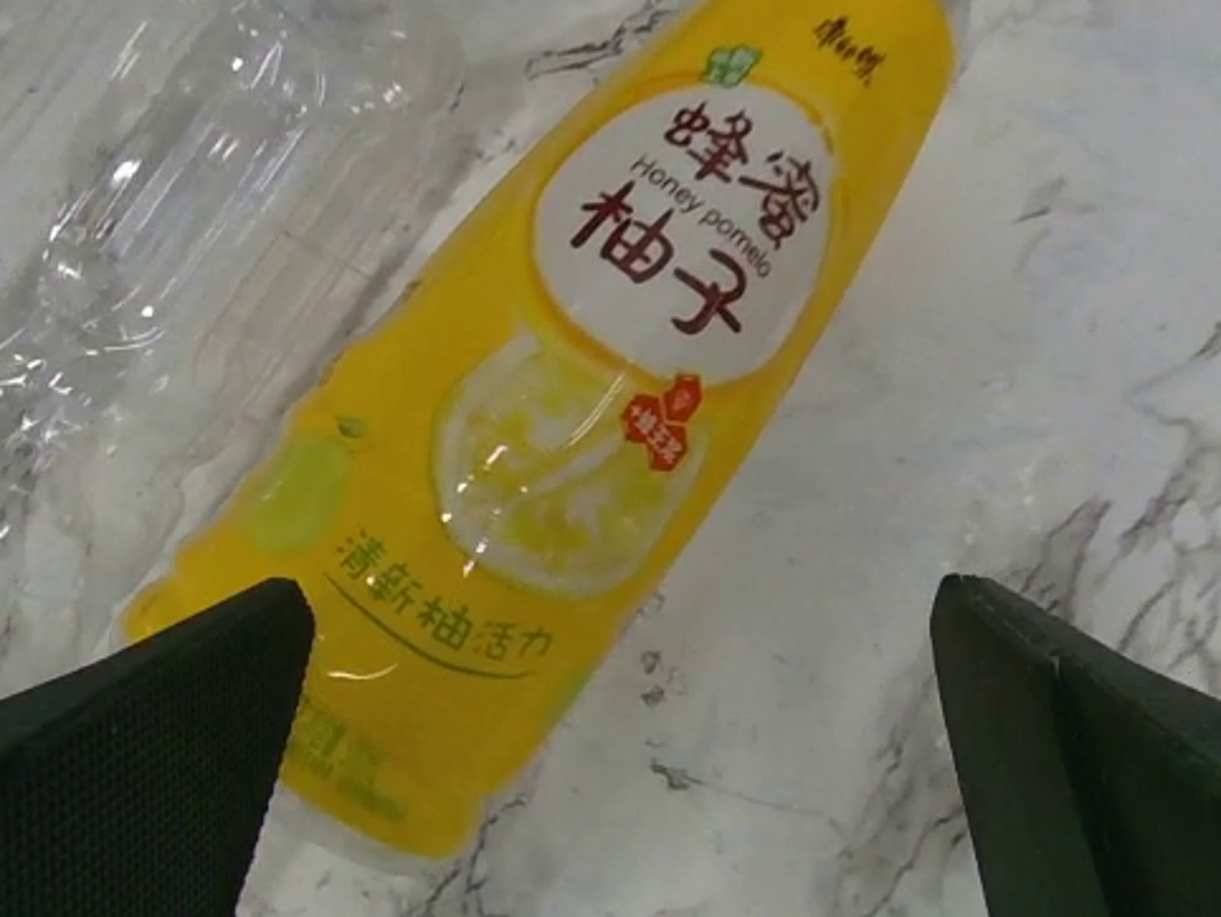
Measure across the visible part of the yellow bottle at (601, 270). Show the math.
True span ≈ 5.8 cm
Edge pixels: (500, 186), (770, 412)
Apparent span = sqrt((770 - 500)^2 + (412 - 186)^2) = 352 px
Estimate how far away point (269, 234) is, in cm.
22.7
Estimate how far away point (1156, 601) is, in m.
0.240
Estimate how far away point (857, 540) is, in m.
0.235
